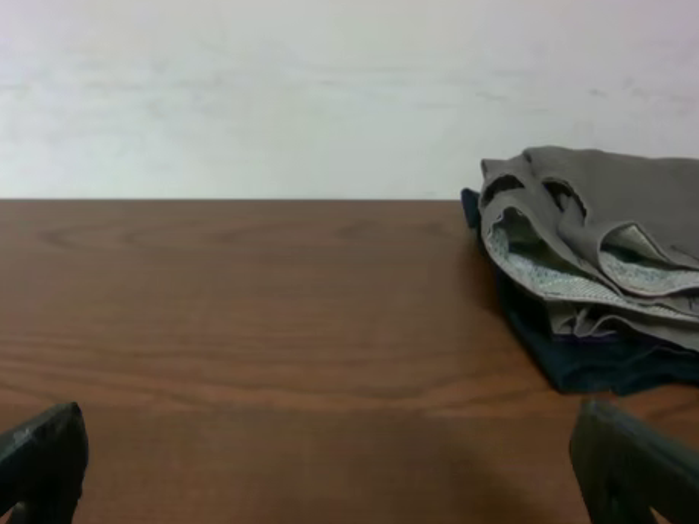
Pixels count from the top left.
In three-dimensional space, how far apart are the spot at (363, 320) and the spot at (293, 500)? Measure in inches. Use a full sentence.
The spot at (363, 320) and the spot at (293, 500) sit about 6.7 in from each other.
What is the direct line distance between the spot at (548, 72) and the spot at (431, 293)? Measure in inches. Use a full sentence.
The segment joining the spot at (548, 72) and the spot at (431, 293) has a length of 11.5 in.
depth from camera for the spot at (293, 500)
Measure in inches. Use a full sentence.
The z-distance from the camera to the spot at (293, 500) is 10.6 in.
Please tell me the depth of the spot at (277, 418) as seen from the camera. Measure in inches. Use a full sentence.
The depth of the spot at (277, 418) is 12.6 in.
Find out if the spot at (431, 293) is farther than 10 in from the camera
yes
